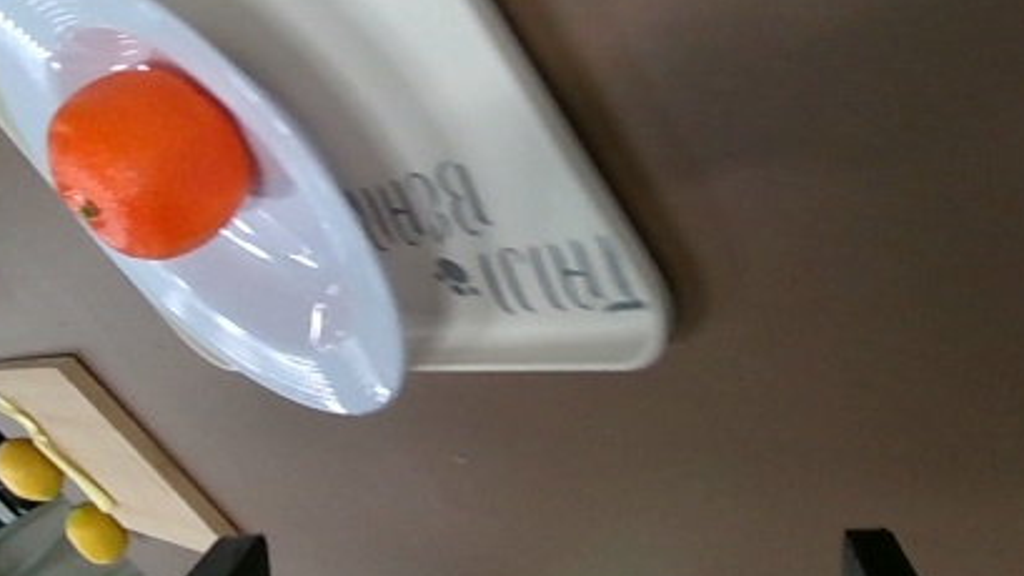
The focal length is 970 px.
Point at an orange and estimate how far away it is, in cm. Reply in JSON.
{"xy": [153, 169], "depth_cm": 35.3}
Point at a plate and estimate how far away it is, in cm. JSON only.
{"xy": [281, 299], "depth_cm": 44.1}
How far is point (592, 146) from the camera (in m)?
0.294
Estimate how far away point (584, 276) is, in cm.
33.0
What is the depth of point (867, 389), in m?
0.293
